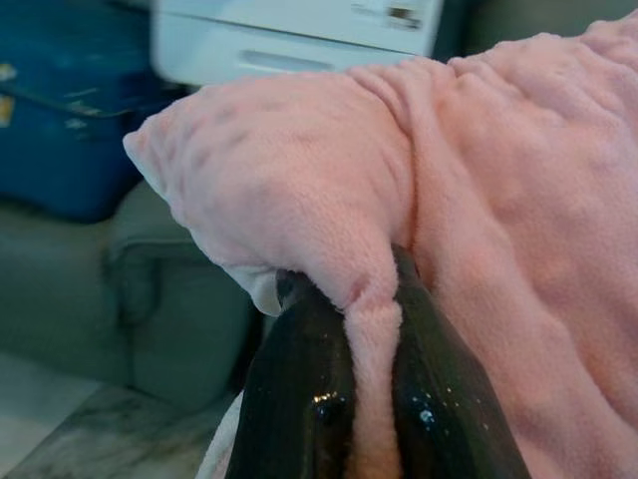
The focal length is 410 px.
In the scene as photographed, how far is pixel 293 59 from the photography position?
55.6cm

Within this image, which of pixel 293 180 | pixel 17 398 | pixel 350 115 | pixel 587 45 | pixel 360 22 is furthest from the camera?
pixel 17 398

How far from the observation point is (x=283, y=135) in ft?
0.30

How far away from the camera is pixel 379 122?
116 mm

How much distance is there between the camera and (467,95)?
0.13 meters

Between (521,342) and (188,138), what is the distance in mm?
105

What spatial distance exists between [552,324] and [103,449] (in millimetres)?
966

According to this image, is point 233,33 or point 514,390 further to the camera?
point 233,33

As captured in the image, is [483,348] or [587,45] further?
[587,45]

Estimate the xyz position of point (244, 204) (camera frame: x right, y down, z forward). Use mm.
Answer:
(-17, -7, 85)

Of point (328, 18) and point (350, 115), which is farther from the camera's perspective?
point (328, 18)

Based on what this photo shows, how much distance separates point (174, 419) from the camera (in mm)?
879

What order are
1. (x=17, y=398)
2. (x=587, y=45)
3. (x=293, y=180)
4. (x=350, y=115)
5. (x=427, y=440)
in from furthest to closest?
(x=17, y=398), (x=587, y=45), (x=350, y=115), (x=293, y=180), (x=427, y=440)

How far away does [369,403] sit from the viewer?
0.06m

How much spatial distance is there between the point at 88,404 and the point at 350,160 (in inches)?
39.37

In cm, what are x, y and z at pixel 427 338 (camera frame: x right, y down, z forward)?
(1.6, 1.5, 6.2)

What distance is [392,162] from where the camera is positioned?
103 millimetres

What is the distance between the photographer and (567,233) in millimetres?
99

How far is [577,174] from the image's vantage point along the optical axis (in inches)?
4.07

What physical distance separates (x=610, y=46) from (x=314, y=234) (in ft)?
0.45

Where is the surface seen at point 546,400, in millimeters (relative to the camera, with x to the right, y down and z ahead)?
(44, 32, 82)

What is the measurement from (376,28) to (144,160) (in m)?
0.47

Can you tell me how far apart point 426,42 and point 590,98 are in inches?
18.52
